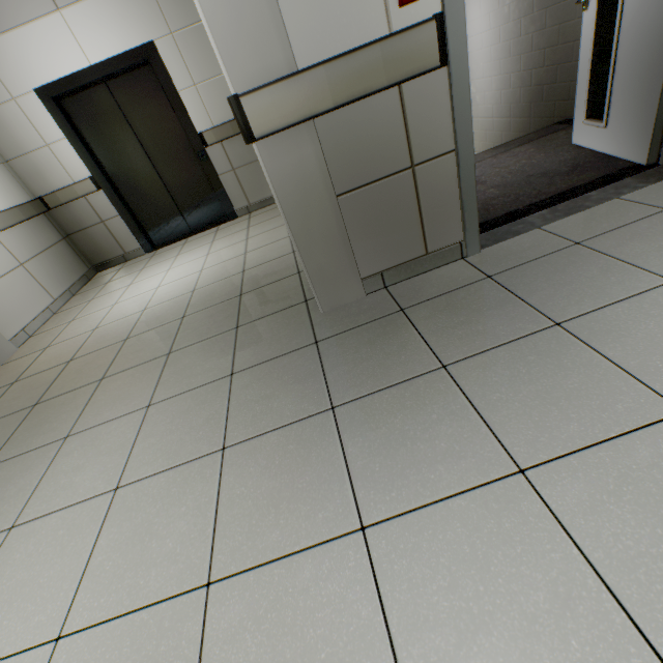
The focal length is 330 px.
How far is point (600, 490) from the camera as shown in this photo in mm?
882

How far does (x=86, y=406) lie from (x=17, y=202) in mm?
3699

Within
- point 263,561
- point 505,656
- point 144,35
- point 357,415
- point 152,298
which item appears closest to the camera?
point 505,656

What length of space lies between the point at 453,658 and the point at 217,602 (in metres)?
0.65

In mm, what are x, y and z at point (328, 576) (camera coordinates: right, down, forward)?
(-7, 683, 924)

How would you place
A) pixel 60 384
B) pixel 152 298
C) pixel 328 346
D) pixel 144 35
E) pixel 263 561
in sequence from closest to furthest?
pixel 263 561, pixel 328 346, pixel 60 384, pixel 152 298, pixel 144 35

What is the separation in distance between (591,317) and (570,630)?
110cm

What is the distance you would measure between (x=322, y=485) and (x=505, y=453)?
1.98ft

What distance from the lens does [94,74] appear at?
12.6 ft

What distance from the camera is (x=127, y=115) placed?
13.8 ft

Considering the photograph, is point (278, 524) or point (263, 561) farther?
point (278, 524)

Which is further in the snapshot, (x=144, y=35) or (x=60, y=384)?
(x=144, y=35)

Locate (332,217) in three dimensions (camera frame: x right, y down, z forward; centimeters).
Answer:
(0, -60, 175)

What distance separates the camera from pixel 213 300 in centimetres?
275

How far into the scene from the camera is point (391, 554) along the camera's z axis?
918 millimetres

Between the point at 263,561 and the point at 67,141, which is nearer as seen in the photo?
the point at 263,561

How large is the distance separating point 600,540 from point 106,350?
308cm

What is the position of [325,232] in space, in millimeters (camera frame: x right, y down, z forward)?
(-31, -532, 1784)

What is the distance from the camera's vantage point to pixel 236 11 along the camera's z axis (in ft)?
4.17

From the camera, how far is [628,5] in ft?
6.77

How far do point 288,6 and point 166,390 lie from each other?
1905 mm

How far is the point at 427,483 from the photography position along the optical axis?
40.9 inches

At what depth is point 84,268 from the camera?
15.8 ft
